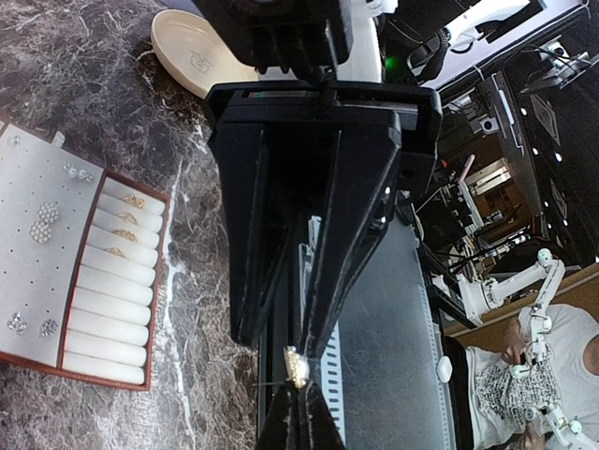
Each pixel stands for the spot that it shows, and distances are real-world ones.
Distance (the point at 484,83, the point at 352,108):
71.3 cm.
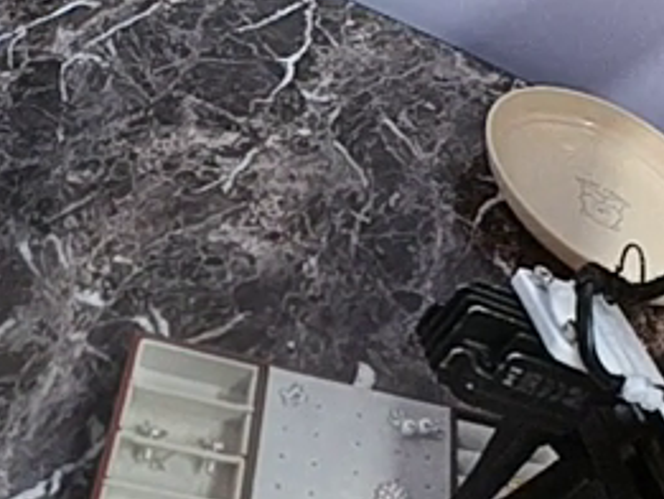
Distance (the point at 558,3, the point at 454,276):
33.4 cm.
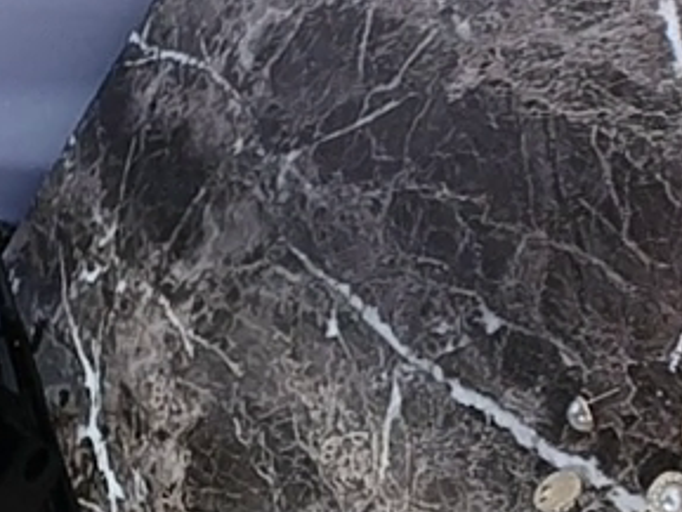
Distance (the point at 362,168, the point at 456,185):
5.1 cm.
